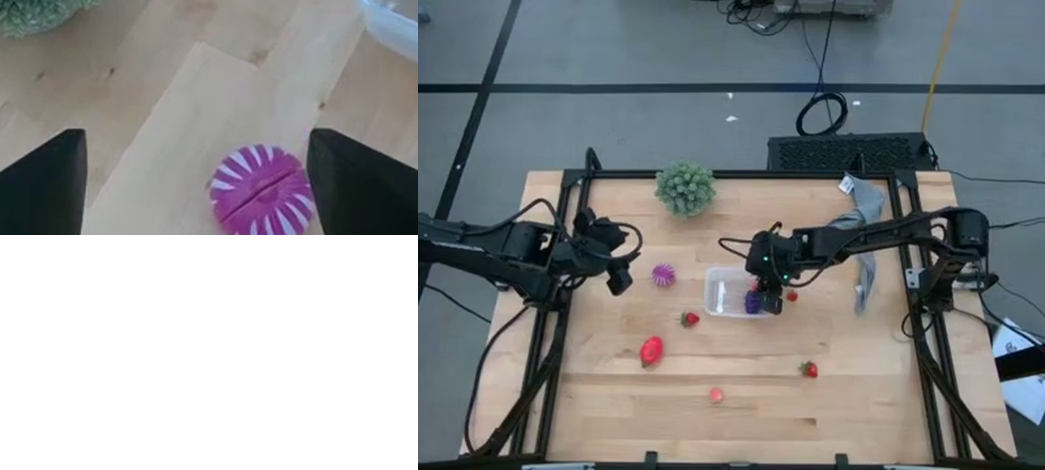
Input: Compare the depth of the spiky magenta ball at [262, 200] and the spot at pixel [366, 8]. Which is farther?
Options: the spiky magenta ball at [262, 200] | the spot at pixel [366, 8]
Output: the spot at pixel [366, 8]
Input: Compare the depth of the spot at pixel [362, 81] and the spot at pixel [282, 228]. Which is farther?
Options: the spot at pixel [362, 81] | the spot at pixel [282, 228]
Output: the spot at pixel [362, 81]
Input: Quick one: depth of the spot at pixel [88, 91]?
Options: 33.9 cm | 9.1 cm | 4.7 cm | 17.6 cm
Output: 33.9 cm
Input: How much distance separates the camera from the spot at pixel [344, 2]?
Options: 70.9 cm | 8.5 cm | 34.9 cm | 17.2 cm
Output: 34.9 cm
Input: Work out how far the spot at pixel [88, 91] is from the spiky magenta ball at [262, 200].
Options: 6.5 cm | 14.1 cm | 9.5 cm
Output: 14.1 cm
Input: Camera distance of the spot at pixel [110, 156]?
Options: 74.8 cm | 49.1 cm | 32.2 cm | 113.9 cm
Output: 32.2 cm
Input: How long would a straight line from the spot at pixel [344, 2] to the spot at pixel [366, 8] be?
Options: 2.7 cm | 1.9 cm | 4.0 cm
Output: 4.0 cm
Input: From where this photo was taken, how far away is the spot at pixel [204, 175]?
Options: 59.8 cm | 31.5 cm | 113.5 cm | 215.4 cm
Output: 31.5 cm
